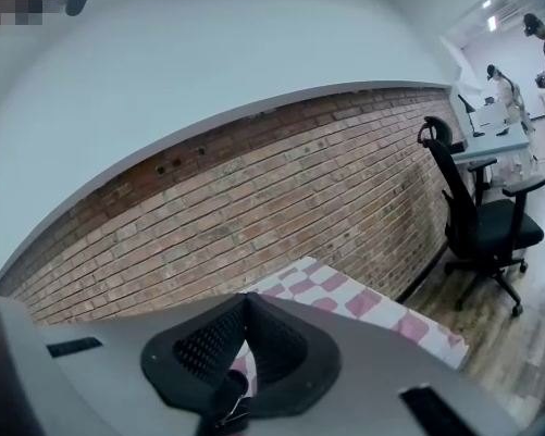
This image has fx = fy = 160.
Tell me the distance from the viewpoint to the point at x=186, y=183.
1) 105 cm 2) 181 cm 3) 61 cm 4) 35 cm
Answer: 3
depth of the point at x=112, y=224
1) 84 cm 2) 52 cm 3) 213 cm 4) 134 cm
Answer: 2
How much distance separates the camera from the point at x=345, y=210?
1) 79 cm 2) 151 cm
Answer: 1
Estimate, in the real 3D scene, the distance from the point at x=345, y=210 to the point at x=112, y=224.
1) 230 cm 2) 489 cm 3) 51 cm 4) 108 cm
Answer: 4
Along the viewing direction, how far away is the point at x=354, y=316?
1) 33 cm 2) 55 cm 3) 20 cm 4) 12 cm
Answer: 1
